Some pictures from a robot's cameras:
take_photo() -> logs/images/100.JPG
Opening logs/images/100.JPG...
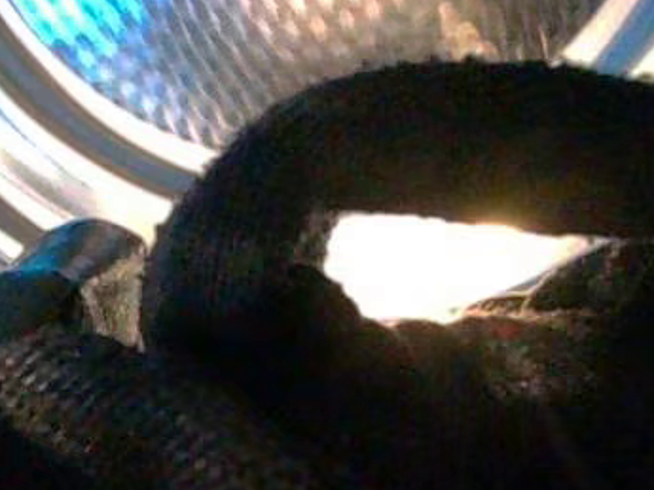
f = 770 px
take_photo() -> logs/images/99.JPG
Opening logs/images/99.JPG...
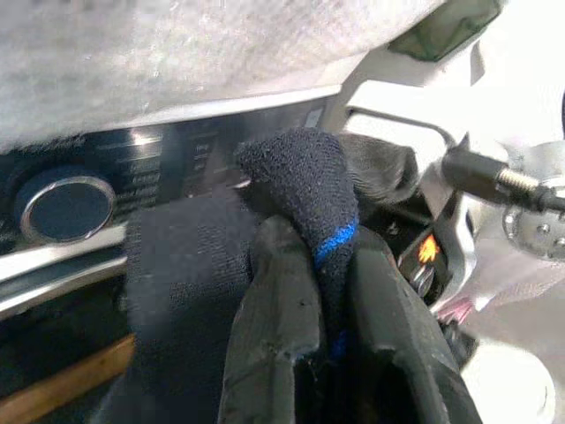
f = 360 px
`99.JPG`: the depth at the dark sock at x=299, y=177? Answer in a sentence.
It's about 3.1 inches away.
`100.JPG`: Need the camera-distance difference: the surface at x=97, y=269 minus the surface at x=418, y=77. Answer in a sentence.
The surface at x=97, y=269 is 1.1 inches farther back.
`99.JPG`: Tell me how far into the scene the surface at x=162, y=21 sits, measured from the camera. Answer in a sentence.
I'd say 4.5 inches.
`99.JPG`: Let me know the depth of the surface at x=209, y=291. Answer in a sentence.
That's 3.8 inches.
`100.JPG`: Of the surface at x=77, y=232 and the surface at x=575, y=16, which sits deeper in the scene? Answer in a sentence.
I think the surface at x=575, y=16.
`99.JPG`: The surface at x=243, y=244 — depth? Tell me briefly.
4.0 inches, roughly.
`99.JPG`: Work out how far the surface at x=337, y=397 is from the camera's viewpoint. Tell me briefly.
2.4 inches.
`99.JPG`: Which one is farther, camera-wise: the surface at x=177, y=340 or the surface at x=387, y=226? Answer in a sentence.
The surface at x=387, y=226 is deeper.
